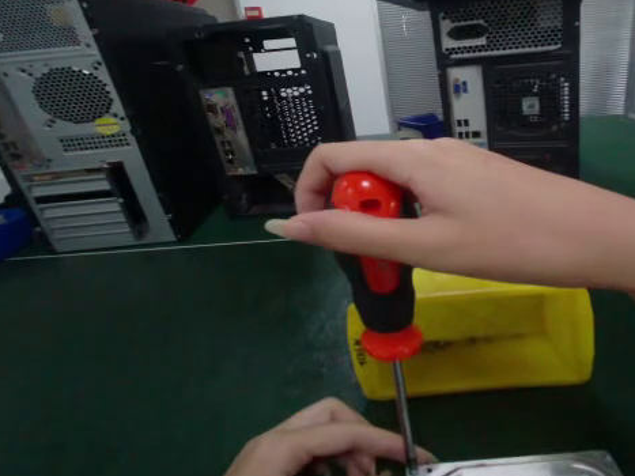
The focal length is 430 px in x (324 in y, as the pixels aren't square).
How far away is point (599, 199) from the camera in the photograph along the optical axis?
11.4 centimetres

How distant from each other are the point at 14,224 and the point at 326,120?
1.500ft

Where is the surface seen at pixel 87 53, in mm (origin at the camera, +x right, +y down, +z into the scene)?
(-259, -274, 460)

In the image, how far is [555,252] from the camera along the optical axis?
0.376 ft

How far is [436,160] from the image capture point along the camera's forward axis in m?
0.132

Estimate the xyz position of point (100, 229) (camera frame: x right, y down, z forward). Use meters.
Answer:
(-0.285, -0.024, 0.633)

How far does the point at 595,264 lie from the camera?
11.2cm

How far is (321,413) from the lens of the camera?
282mm

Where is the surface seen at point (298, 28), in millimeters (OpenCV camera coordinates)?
(-26, -331, 451)

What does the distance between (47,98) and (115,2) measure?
0.189m

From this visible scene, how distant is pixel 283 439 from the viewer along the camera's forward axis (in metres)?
0.258

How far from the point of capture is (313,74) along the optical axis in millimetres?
489

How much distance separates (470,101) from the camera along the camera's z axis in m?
0.481

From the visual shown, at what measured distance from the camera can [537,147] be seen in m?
0.498
